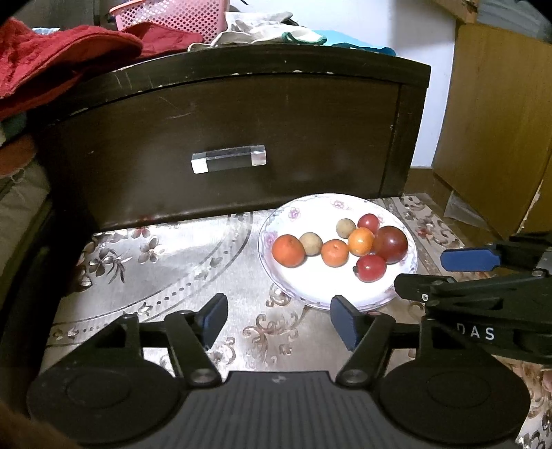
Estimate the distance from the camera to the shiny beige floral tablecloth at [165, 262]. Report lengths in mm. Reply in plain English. It's roughly 301 mm from the lens.
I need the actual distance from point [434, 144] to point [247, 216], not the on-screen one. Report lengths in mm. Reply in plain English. Around 811 mm, point to point.
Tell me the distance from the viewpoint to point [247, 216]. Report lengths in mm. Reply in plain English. It's 352 mm away.
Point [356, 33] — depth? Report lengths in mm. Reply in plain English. Its depth is about 503 mm.
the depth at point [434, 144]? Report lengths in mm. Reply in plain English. Around 770 mm.
